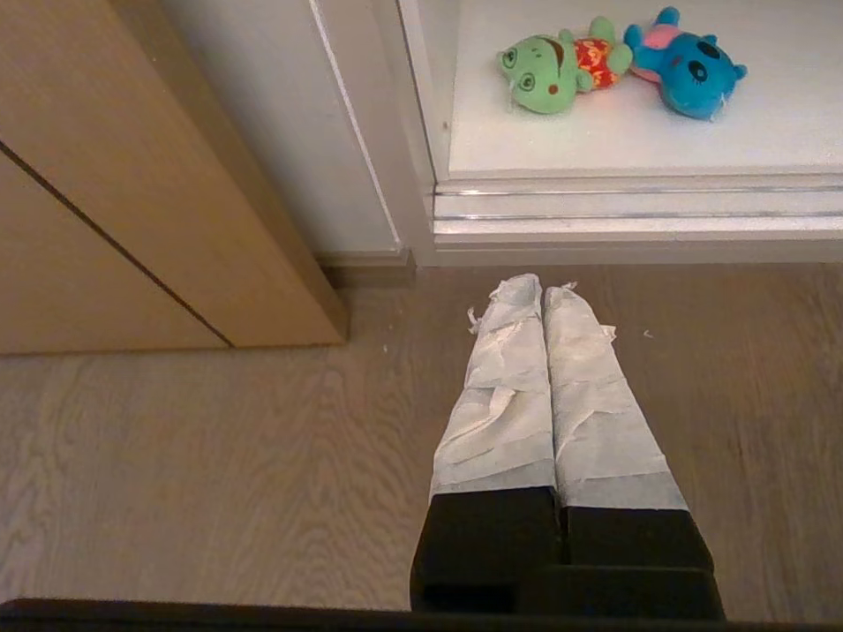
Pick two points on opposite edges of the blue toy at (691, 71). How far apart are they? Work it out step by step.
Physical span: about 15.2 cm
Edge pixels: (650, 30), (724, 104)
Span in the image = sqrt((724 - 650)^2 + (104 - 30)^2) = 105 px
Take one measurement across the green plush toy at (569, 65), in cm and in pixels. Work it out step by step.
Physical span: about 17.5 cm
Edge pixels: (509, 87), (626, 45)
Span in the image = sqrt((626 - 509)^2 + (87 - 45)^2) = 124 px
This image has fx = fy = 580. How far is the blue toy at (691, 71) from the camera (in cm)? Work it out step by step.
Distance = focal length * physical span / span in the image = 580 * 15.2 / 105 = 84.0 cm
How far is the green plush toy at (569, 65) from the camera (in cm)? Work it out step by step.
Distance = focal length * physical span / span in the image = 580 * 17.5 / 124 = 81.9 cm
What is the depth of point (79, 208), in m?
0.50
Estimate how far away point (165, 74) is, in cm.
37.9
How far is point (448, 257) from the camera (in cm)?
83.2
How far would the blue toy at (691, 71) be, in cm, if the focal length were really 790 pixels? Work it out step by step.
Distance = focal length * physical span / span in the image = 790 * 15.2 / 105 = 114.4 cm
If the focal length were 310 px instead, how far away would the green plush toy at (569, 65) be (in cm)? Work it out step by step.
Distance = focal length * physical span / span in the image = 310 * 17.5 / 124 = 43.8 cm
